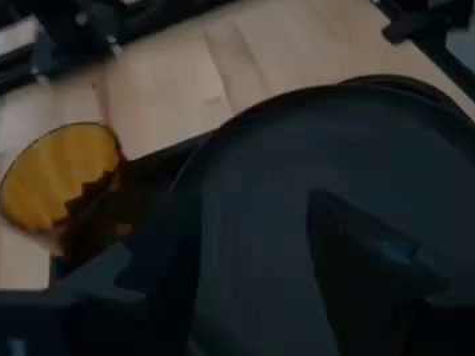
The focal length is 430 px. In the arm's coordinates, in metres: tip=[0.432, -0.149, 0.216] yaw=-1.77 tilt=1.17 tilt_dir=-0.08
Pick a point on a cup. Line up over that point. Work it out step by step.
Cup: pixel (60, 182)
Where the gripper would land: below the picture
Gap right in the picture ≈ -0.156 m
Gap up in the picture ≈ 0.126 m
Picture right, in the arm's axes = (cos(yaw), sin(yaw)) = (cos(-1.77), sin(-1.77)) = (-0.198, -0.980)
Picture up, in the arm's axes = (-sin(yaw), cos(yaw)) = (0.980, -0.198)
Move = gap right * picture right + gap up * picture up = -0.156 * (-0.198, -0.980) + 0.126 * (0.980, -0.198) = (0.154, 0.128) m
Goal = tip + move = (0.432, -0.149) + (0.154, 0.128) = (0.586, -0.021) m
Length of the move = sqrt(0.154^2 + 0.128^2) = 0.200 m
Lined up before moving (within 0.02 m)? 0.200 >= 0.02, so no
